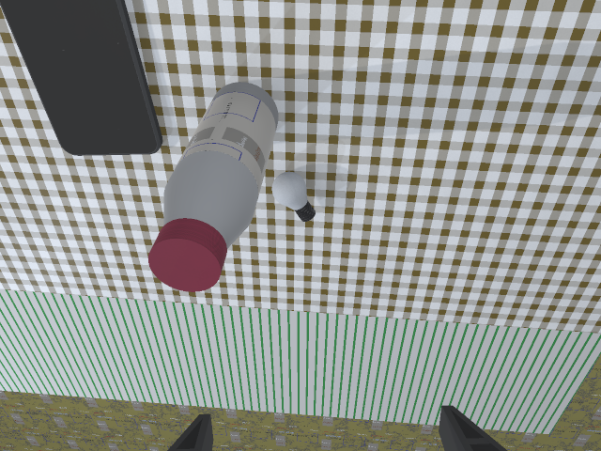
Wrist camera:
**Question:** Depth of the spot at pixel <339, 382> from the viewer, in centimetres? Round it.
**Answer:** 48

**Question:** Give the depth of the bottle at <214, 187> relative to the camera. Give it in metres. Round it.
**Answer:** 0.21

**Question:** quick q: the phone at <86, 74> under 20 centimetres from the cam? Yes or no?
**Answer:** No.

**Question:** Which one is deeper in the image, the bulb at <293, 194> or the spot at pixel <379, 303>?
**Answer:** spot at pixel <379, 303>

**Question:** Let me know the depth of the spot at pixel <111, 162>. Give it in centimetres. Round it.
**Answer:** 34

